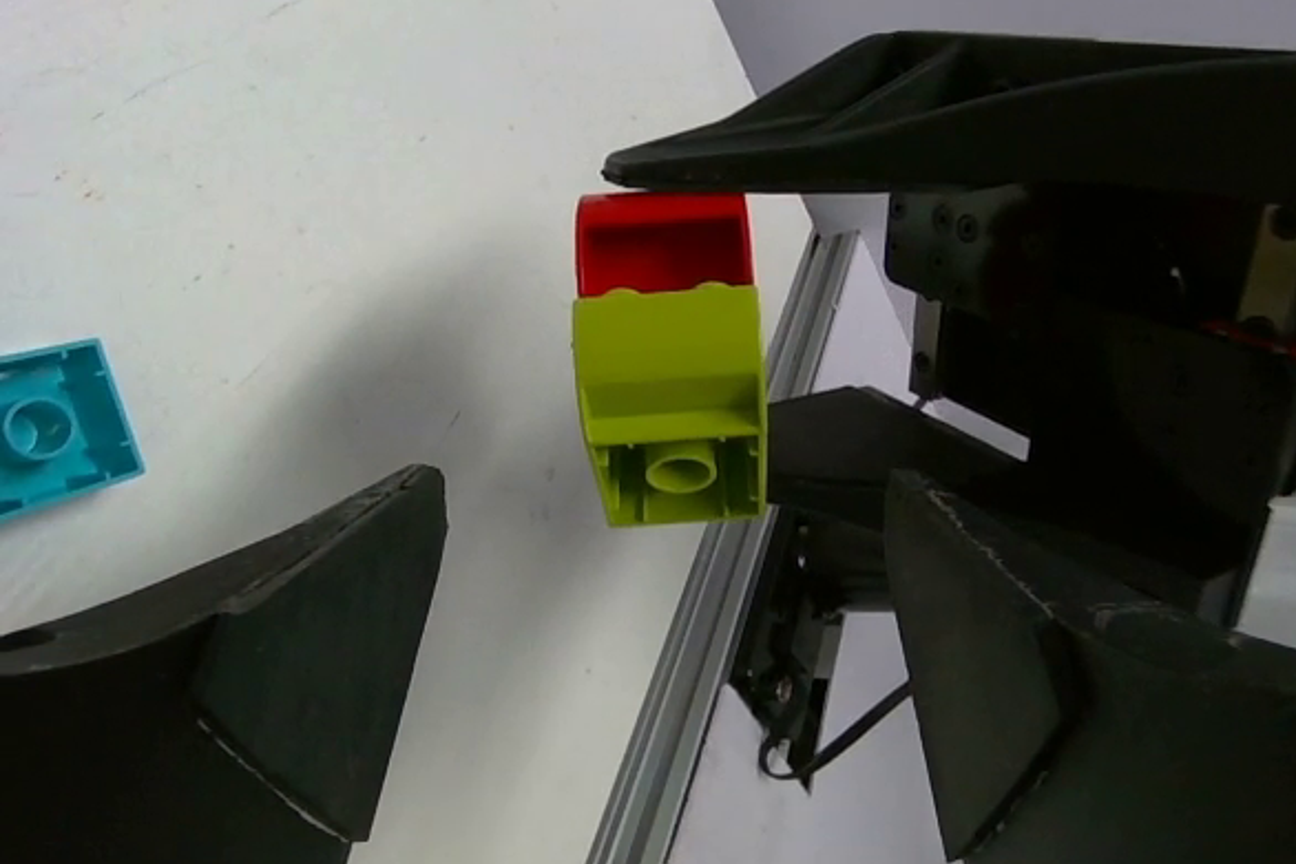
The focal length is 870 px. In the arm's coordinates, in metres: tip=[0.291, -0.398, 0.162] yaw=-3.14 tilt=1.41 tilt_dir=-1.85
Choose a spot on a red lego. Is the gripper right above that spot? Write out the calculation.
Red lego: pixel (651, 244)
Spot straight below the gripper: (187, 558)
Offset right in the picture ≈ -0.005 m (measured in the arm's xy plane; from this camera angle, the point appears right of the landing spot)
Offset up in the picture ≈ 0.045 m
Picture right, in the arm's axes = (cos(yaw), sin(yaw)) = (cos(-3.14), sin(-3.14)) = (-1.000, -0.002)
Picture up, in the arm's axes = (-sin(yaw), cos(yaw)) = (0.002, -1.000)
Move = offset right × picture right + offset up × picture up = -0.005 × (-1.000, -0.002) + 0.045 × (0.002, -1.000) = (0.005, -0.045) m
Target = tip + move = (0.291, -0.398) + (0.005, -0.045) = (0.296, -0.443) m
Length of the move = √(0.005² + (-0.045)²) = 0.045 m
Lined up (within 0.02 m)? 0.045 ≥ 0.02, so no
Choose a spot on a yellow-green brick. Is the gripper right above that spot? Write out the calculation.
Yellow-green brick: pixel (671, 372)
Spot straight below the gripper: (187, 558)
Offset right in the picture ≈ -0.009 m (measured in the arm's xy plane; from this camera angle, the point appears right of the landing spot)
Offset up in the picture ≈ 0.016 m
Picture right, in the arm's axes = (cos(yaw), sin(yaw)) = (cos(-3.14), sin(-3.14)) = (-1.000, -0.002)
Picture up, in the arm's axes = (-sin(yaw), cos(yaw)) = (0.002, -1.000)
Move = offset right × picture right + offset up × picture up = -0.009 × (-1.000, -0.002) + 0.016 × (0.002, -1.000) = (0.009, -0.016) m
Target = tip + move = (0.291, -0.398) + (0.009, -0.016) = (0.300, -0.414) m
Length of the move = √(0.009² + (-0.016)²) = 0.018 m
Lined up (within 0.02 m)? 0.018 < 0.02, so yes
